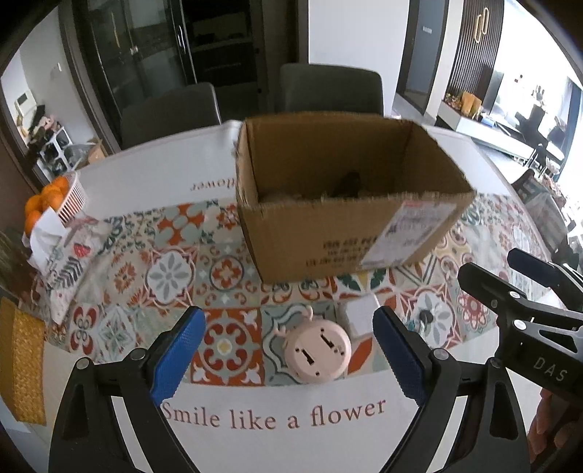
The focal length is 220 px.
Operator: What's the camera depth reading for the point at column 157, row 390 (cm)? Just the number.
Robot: 6
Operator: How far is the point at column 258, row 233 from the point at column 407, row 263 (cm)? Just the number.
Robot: 22
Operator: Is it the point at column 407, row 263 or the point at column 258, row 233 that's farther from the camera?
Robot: point at column 407, row 263
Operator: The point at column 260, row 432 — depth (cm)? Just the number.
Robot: 19
